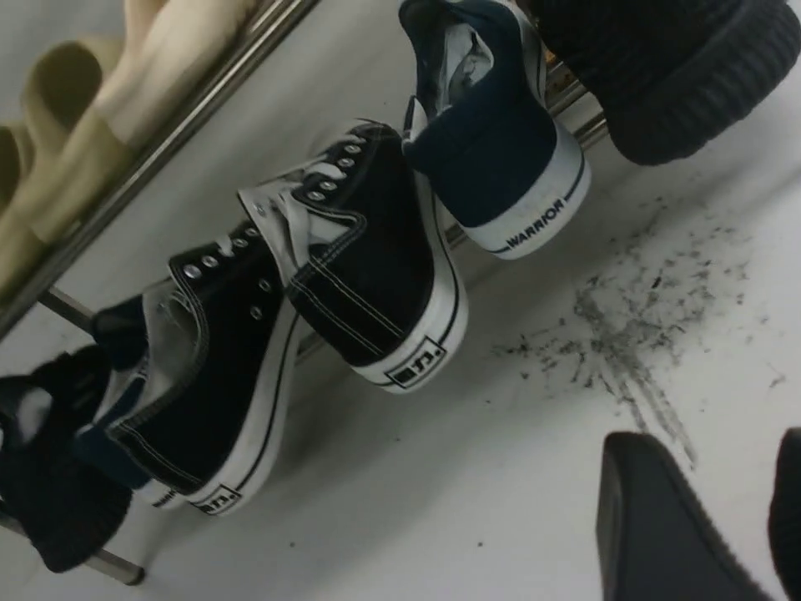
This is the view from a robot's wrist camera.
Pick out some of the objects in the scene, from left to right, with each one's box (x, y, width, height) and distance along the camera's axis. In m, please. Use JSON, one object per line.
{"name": "black shoe", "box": [94, 221, 205, 294], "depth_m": 0.442}
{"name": "beige shoe", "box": [95, 0, 164, 148], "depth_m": 0.387}
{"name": "black shoe", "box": [239, 122, 228, 271], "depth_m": 0.370}
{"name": "navy blue sneaker", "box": [399, 0, 192, 259], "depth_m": 0.328}

